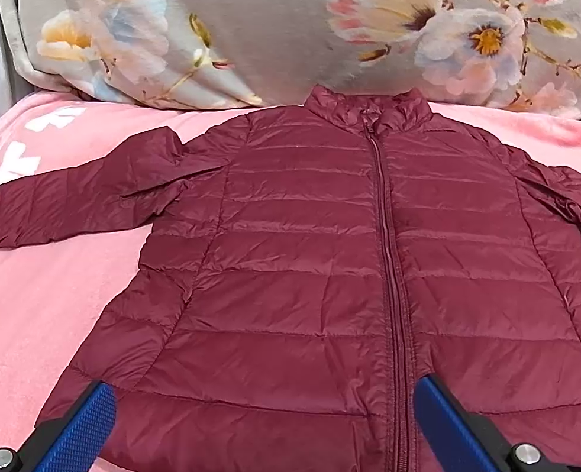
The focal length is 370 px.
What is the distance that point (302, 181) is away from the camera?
0.414 meters

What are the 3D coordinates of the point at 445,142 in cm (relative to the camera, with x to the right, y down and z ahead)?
(21.7, -13.3, 46.6)

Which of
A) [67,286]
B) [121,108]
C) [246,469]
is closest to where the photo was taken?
[246,469]

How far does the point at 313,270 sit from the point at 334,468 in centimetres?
16.8

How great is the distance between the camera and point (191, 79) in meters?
0.583

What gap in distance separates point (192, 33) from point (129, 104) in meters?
0.202

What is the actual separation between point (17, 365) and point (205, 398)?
20.1 centimetres

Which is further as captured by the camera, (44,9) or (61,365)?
(44,9)

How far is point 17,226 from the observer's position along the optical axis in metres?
0.396

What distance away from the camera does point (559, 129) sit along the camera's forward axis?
543mm

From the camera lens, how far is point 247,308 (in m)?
0.273

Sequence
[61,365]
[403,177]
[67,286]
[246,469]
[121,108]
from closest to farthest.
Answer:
[246,469], [61,365], [67,286], [403,177], [121,108]

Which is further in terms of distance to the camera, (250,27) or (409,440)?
(250,27)

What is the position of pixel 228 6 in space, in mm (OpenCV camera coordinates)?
(-89, -366, 489)

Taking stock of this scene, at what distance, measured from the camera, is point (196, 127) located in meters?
0.581

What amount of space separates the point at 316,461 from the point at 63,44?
29.17 inches

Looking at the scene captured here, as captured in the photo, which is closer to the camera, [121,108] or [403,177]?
[403,177]

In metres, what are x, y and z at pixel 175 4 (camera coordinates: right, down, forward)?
(-0.177, -0.385, 0.488)

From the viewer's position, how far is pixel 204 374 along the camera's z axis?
8.85 inches

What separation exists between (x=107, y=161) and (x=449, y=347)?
49.1 cm

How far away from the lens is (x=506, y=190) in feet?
1.303

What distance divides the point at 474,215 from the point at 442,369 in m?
0.209

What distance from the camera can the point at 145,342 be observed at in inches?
9.86
